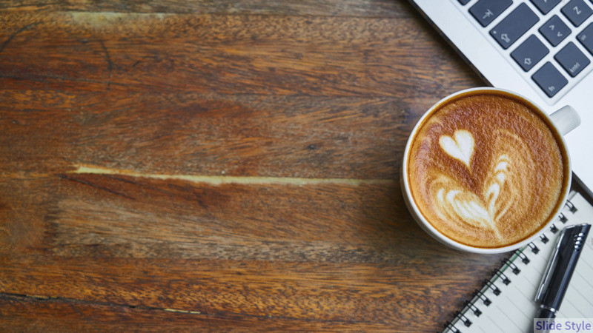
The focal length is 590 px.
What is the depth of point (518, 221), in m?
0.320
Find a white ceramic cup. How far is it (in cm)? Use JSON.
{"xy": [560, 124], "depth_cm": 32.1}
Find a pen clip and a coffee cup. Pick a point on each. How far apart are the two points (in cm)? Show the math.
Pen clip: at (550, 268), depth ≈ 33.8 cm
Coffee cup: at (488, 170), depth ≈ 32.3 cm
Difference in the image plane ≈ 7.0 cm
Depth difference = 33.8 - 32.3 = 1.5 cm
Total distance = √(difference in the image plane² + depth difference²) = √(7.0² + 1.5²) = 7.2 cm
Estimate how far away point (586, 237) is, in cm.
34.0
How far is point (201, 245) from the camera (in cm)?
35.6
